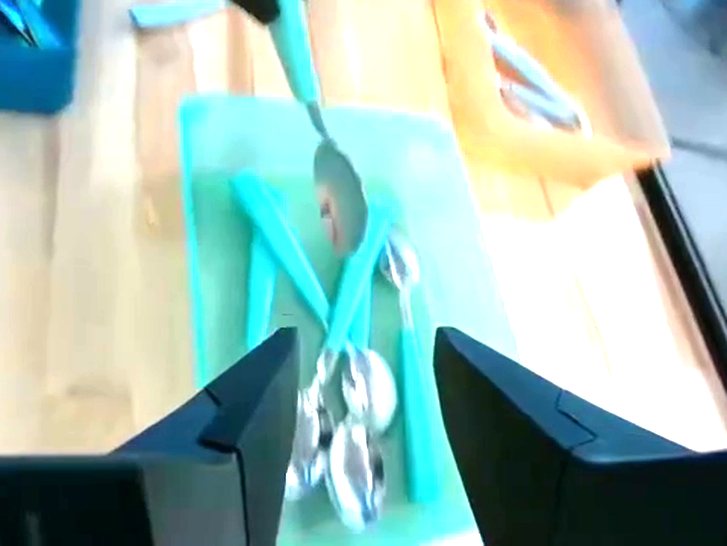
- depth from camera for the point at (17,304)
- 25.3 cm
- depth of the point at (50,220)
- 27.7 cm
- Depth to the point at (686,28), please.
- 274.7 cm
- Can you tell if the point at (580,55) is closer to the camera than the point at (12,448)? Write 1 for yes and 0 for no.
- 0
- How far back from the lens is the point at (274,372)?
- 8.1 cm
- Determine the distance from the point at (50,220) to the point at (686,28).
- 338.7 cm
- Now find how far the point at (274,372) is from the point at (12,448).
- 22.8 cm
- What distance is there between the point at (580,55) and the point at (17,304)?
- 57.8 cm
